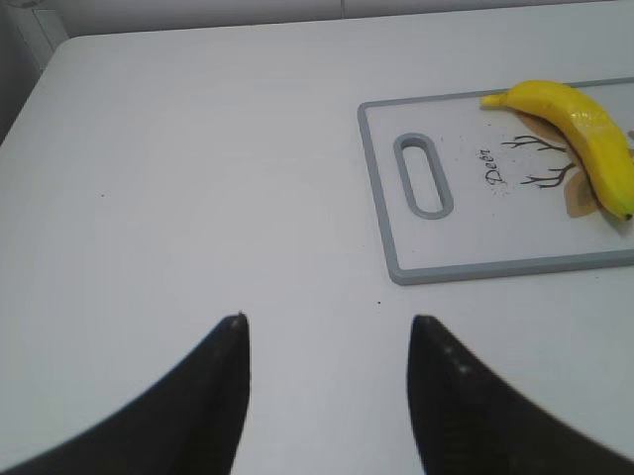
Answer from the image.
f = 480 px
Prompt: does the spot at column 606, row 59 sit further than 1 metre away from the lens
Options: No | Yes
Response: No

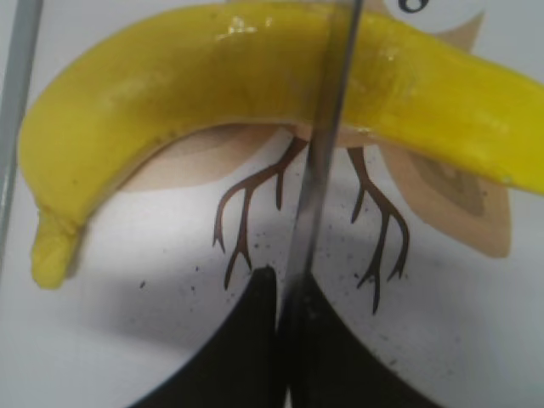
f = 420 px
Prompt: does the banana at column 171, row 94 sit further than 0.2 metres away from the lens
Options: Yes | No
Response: No

